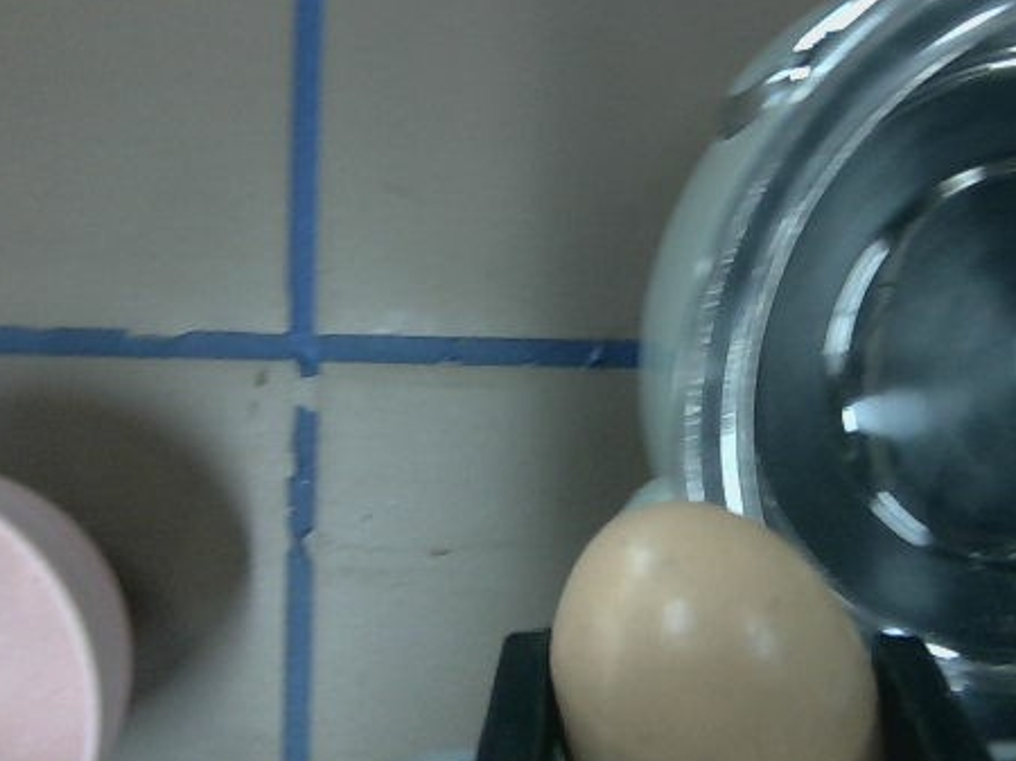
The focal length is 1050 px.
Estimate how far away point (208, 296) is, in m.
0.372
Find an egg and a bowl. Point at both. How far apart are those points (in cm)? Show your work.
Egg: at (707, 660), depth ≈ 12.7 cm
Bowl: at (16, 624), depth ≈ 37.4 cm
Difference across the image ≈ 23.9 cm
Depth difference = 37.4 - 12.7 = 24.7 cm
Distance = √(difference across the image² + depth difference²) = √(23.9² + 24.7²) = 34.4 cm
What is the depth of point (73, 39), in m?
0.364
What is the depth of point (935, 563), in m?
0.345
